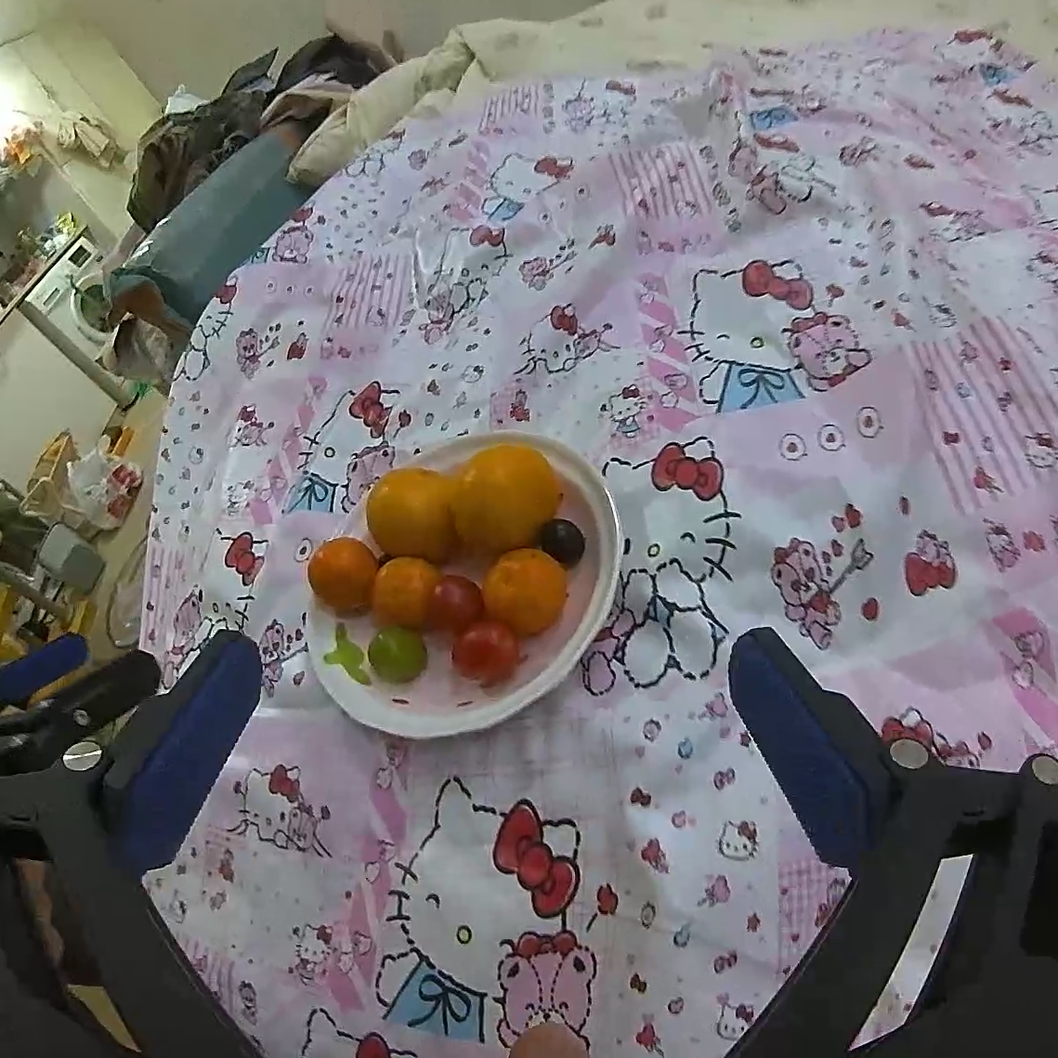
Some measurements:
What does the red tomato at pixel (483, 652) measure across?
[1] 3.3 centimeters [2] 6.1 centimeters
[1]
